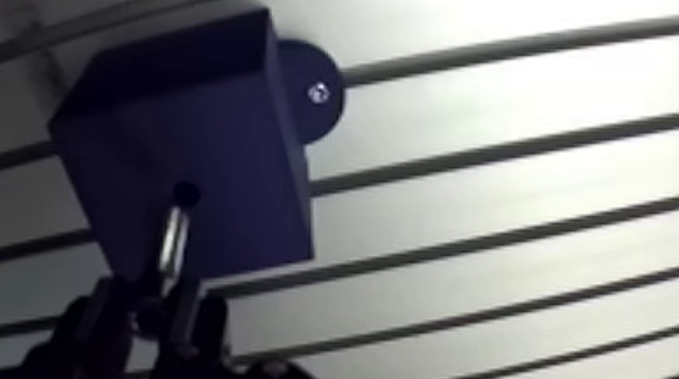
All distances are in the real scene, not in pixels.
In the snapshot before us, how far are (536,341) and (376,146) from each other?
16.3 centimetres

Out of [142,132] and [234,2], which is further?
[234,2]

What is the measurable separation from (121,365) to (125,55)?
0.14 meters

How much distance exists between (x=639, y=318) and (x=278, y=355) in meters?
0.22

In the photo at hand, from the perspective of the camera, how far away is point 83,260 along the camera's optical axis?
12.59 inches

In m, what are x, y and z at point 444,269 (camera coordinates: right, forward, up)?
(0.054, 0.340, -0.040)

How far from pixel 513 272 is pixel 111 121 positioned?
22.4 cm

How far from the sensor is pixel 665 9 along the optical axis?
0.27 m

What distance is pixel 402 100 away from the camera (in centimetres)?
28.9

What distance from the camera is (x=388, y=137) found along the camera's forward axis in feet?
0.98

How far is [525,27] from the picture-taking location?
27.3 centimetres

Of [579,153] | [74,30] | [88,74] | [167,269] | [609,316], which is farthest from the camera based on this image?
[609,316]

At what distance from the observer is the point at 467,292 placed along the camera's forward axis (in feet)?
1.15

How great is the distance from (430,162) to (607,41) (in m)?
0.10

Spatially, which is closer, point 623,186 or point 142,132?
point 142,132

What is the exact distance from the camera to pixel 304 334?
1.164 ft

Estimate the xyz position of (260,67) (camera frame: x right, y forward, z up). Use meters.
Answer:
(-0.024, 0.206, 0.038)

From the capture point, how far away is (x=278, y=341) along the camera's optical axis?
14.04 inches

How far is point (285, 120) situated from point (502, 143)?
0.12 m

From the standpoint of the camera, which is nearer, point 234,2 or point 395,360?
point 234,2

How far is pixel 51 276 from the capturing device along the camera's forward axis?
32.4 cm

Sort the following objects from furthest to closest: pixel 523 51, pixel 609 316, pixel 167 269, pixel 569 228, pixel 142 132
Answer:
pixel 609 316
pixel 569 228
pixel 523 51
pixel 142 132
pixel 167 269

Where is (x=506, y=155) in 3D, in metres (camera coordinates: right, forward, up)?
(0.079, 0.311, 0.017)
